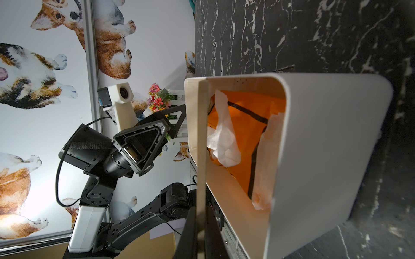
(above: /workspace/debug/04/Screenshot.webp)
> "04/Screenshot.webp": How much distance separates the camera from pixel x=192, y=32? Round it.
Approx. 68 centimeters.
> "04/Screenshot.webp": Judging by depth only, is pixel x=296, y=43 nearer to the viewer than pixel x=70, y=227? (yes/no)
Yes.
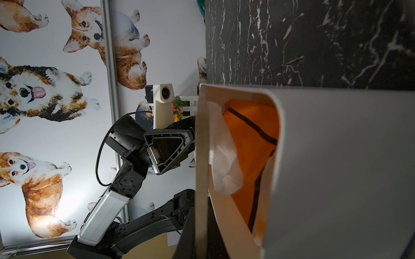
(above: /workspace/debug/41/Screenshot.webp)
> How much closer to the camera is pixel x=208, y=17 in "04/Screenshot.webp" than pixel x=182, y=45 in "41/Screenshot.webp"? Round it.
23 centimeters.
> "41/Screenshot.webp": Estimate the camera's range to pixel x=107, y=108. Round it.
Approx. 66 centimeters.
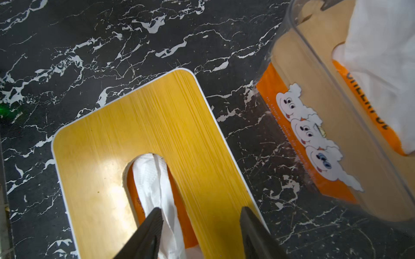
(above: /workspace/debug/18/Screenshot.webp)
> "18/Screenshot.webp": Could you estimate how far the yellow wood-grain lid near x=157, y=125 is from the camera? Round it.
Approx. 11 centimeters.
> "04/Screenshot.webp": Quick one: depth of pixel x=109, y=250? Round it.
Approx. 41 centimeters.
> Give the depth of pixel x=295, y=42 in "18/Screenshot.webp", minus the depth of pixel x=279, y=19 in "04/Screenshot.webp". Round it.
-6 centimeters.
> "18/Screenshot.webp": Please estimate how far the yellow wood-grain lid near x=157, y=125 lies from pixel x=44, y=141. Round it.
Approx. 23 centimeters.
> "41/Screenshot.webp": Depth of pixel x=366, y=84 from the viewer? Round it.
Approx. 10 centimeters.
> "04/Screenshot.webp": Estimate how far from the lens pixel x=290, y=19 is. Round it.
Approx. 18 centimeters.
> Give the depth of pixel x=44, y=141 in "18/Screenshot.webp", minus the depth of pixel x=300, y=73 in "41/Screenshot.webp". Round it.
7 centimeters.
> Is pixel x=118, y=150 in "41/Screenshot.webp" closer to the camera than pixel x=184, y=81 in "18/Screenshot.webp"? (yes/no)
No.
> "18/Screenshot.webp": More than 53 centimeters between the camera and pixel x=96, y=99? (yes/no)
No.
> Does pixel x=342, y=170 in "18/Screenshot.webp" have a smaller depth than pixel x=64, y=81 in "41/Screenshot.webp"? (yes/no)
Yes.
